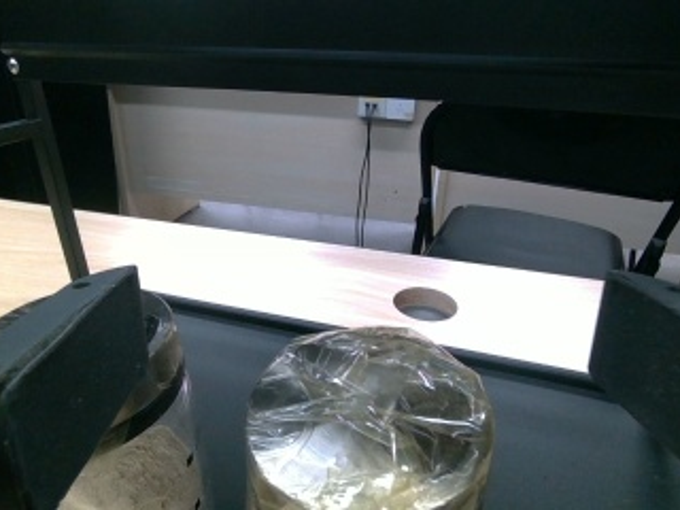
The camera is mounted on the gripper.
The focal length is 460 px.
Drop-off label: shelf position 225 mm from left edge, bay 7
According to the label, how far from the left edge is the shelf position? The shelf position is 225 mm from the left edge.
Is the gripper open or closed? The gripper is open.
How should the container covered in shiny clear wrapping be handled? Grip gently, keep it upright
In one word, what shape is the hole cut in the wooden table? Round
Please compute the straight-line distance between pixel 164,200 and pixel 277,211. [centimeters] 44.1 cm
